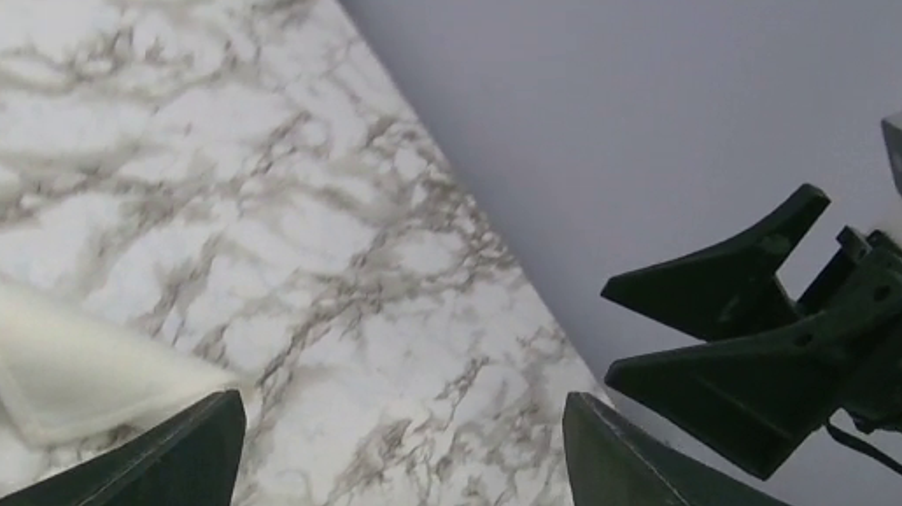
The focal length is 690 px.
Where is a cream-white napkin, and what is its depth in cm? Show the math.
Location: (72, 375)
Opposite edges: (5, 407), (52, 298)
Size in pixels = sqrt((52 - 5)**2 + (407 - 298)**2) = 119 px
Real size ~ 6.8 cm
Distance = focal length * real size / size in pixels = 690 * 6.8 / 119 = 39.4 cm
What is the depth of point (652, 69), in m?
0.707
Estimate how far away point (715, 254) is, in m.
0.371
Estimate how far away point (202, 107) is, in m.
0.612
